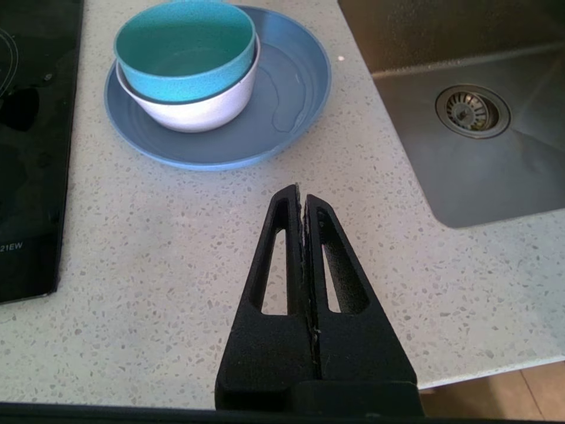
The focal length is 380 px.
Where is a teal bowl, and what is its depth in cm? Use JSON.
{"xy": [185, 42], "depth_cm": 35.5}
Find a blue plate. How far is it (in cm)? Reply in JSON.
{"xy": [282, 111], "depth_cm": 35.7}
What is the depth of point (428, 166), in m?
0.58
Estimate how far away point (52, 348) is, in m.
0.27
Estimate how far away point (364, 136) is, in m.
0.34
